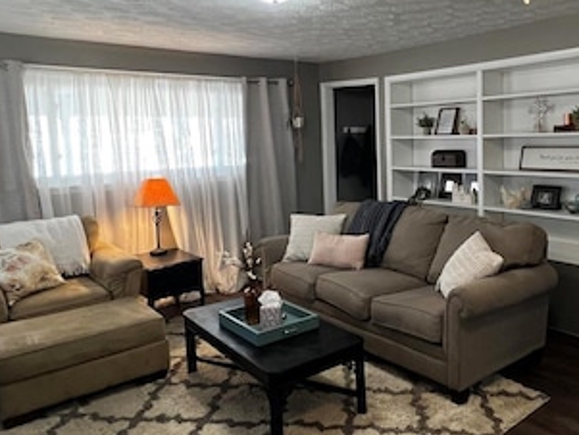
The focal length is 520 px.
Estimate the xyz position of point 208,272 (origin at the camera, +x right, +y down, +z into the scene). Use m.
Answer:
(-0.72, 0.52, 5.50)

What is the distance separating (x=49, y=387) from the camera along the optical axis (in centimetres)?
329

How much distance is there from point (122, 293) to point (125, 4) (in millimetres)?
1982

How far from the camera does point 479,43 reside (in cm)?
409

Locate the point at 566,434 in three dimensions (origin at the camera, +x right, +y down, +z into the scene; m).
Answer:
(1.41, 1.11, 2.47)

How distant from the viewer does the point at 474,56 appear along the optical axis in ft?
13.6

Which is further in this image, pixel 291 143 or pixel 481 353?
pixel 291 143

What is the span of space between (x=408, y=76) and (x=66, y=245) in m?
3.22

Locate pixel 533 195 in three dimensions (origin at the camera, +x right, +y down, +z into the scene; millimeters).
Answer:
(2037, -180, 3987)

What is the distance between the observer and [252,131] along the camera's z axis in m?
5.62

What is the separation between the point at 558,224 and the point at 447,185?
120cm

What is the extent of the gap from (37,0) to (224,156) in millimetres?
2293

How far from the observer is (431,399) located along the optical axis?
2949mm

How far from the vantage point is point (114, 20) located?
13.0ft

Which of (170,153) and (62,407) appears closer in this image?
(62,407)

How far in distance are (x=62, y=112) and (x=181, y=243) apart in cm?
153

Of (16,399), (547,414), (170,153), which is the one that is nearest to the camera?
(547,414)

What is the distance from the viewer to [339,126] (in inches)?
250

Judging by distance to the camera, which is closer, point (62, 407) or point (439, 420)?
point (439, 420)

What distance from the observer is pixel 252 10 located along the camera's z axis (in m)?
3.52

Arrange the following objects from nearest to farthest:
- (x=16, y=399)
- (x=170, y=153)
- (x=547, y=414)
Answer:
1. (x=547, y=414)
2. (x=16, y=399)
3. (x=170, y=153)

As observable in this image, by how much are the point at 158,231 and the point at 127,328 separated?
1.71 meters

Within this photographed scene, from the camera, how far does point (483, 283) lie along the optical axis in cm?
285
